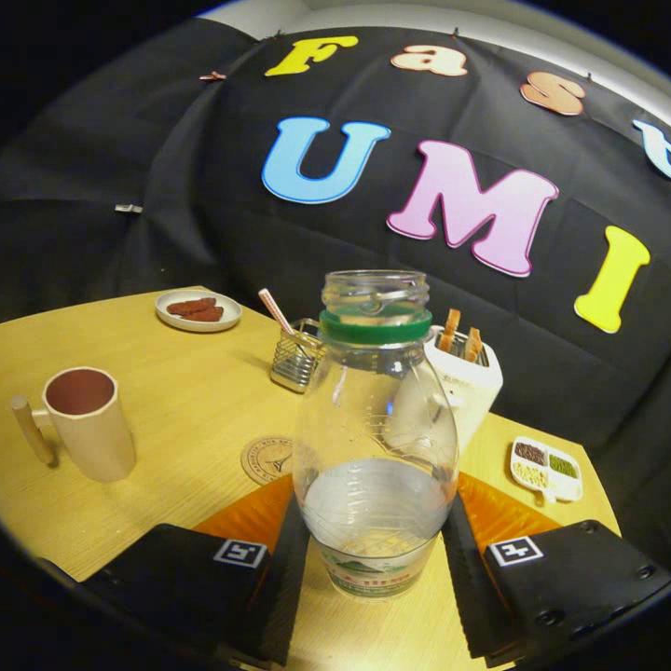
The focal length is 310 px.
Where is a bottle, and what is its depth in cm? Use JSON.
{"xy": [375, 438], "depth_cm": 8.8}
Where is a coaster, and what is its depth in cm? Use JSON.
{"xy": [267, 458], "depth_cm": 32.0}
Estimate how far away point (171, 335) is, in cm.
51.6
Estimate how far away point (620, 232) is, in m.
0.52
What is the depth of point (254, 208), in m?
0.69
